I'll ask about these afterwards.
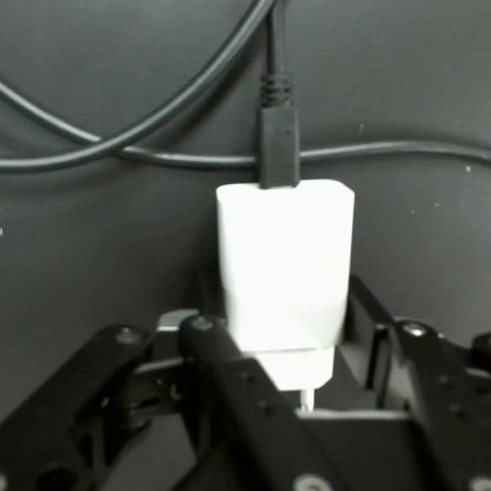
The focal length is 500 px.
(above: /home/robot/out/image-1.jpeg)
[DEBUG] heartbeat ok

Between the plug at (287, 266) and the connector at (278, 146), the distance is 1.4 in.
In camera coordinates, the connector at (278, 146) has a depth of 5.7 in.
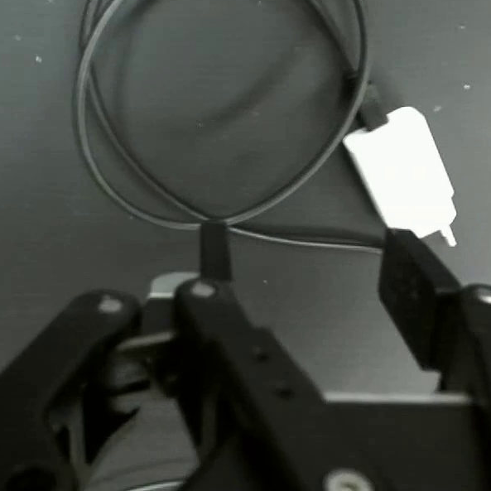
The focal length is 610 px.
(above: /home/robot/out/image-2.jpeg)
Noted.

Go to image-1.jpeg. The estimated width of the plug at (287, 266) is 1.5 in.
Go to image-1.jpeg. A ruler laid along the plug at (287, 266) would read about 2.6 in.
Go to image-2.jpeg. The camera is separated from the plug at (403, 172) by 12.5 in.
